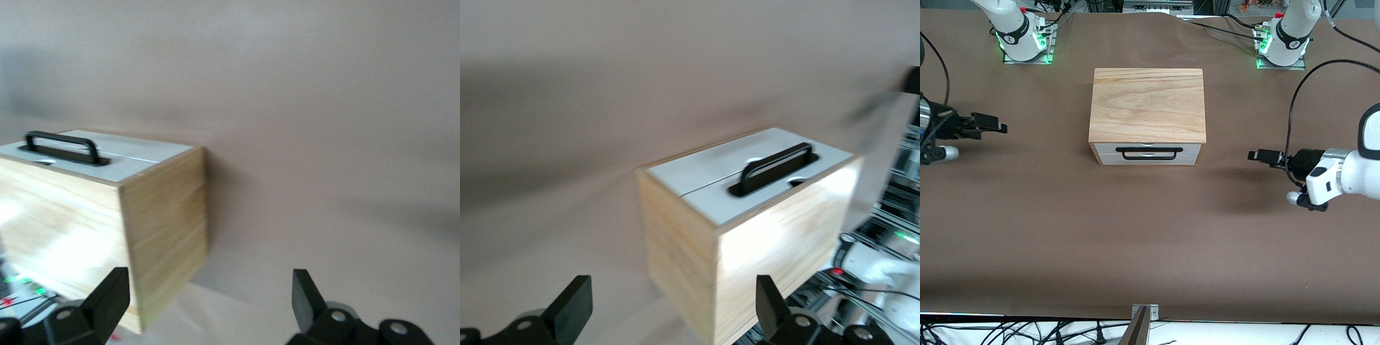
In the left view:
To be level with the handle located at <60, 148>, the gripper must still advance 0.325 m.
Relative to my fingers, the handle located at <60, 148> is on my left.
